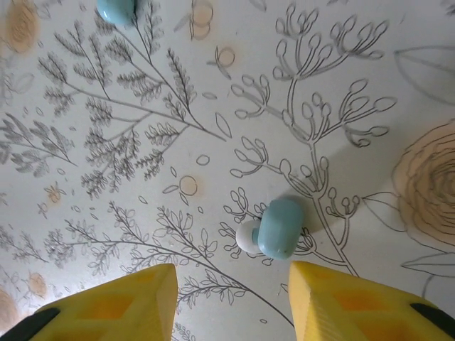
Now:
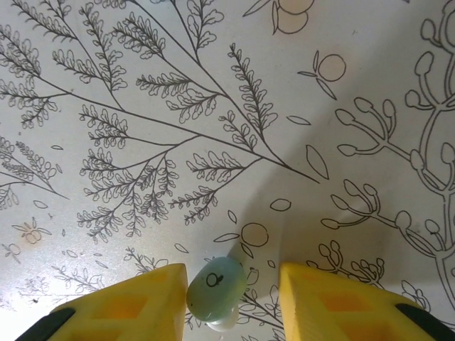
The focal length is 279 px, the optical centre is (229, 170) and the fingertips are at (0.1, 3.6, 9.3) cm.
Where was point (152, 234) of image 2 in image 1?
[125, 189]
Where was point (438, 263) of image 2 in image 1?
[315, 203]
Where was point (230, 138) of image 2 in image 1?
[170, 113]
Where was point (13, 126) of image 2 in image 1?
[50, 116]
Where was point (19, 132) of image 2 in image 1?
[53, 120]
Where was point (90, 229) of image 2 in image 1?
[88, 188]
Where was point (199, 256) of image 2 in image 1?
[154, 205]
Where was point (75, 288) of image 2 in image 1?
[77, 237]
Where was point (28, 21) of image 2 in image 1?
[62, 48]
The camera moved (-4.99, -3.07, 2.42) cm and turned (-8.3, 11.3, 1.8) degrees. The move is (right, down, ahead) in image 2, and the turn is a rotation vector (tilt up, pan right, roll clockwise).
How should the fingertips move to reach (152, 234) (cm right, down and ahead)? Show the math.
Match in image 1: (125, 189)
Lens distortion: small
Without the rotation = (125, 189) rotated by (8.3, -11.3, -1.8) degrees = (56, 153)
Disparity in x = 56 − 152 = -96 px
Pixels from centre = 56 − 229 = -173 px
Depth = (focal length × move right − pixels from centre × move ahead) ÷ disparity = (279 × (-4.99) − (-173) × 2.42) ÷ (-96) = (-1392.21 − (-418.66)) ÷ (-96) = -973.55 ÷ (-96) = 10.1 cm
Right of the camera = (x − centre x) × depth ÷ focal length = (152 − 229) × 10.1 ÷ 279 = -2.8 cm
Down from the camera = (y − centre y) × depth ÷ focal length = (234 − 170) × 10.1 ÷ 279 = 2.3 cm
Offset = (right, down, depth) − fingertips = (-2.8, 2.3, 10.1) − (0.1, 3.6, 9.3) = (-2.9, -1.3, 0.8) cm
Would closing now pinch that exact spot? maybe
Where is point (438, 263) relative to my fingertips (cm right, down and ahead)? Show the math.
Match in image 1: (315, 203)
Lens distortion: small
Without the rotation = (315, 203) rotated by (8.3, -11.3, -1.8) degrees = (257, 160)
Disparity in x = 257 − 438 = -181 px
Pixels from centre = 257 − 229 = 28 px
Depth = (focal length × move right − pixels from centre × move ahead) ÷ disparity = (279 × (-4.99) − 28 × 2.42) ÷ (-181) = (-1392.21 − 67.76) ÷ (-181) = -1459.97 ÷ (-181) = 8.1 cm
Right of the camera = (x − centre x) × depth ÷ focal length = (438 − 229) × 8.1 ÷ 279 = 6.1 cm
Down from the camera = (y − centre y) × depth ÷ focal length = (263 − 170) × 8.1 ÷ 279 = 2.7 cm
Offset = (right, down, depth) − fingertips = (6.1, 2.7, 8.1) − (0.1, 3.6, 9.3) = (6.0, -0.9, -1.2) cm
Would closing now pinch that exact spot? no
